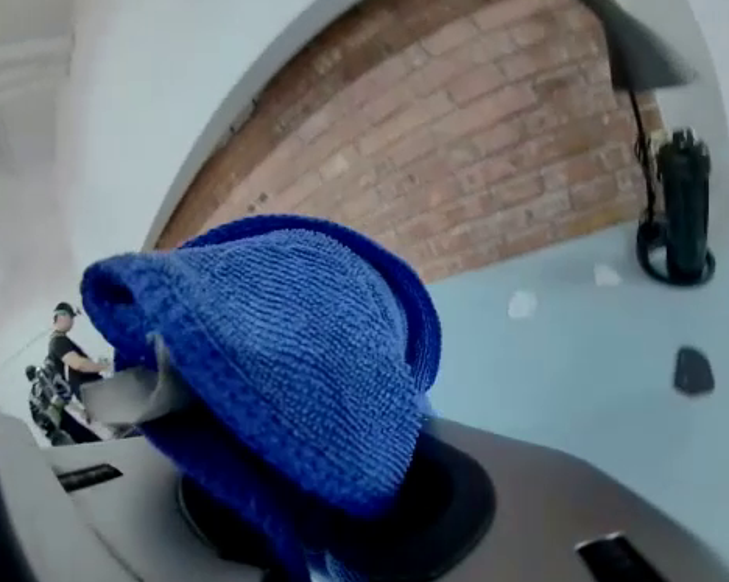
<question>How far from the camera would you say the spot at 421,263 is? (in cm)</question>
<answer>61.9 cm</answer>
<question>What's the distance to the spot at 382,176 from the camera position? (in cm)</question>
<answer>53.1 cm</answer>
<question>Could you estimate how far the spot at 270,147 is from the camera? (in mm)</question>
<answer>569 mm</answer>
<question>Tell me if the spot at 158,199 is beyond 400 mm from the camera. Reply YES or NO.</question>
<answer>YES</answer>
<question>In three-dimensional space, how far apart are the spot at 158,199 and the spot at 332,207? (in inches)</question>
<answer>27.5 in</answer>
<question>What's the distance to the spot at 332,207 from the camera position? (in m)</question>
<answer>0.617 m</answer>
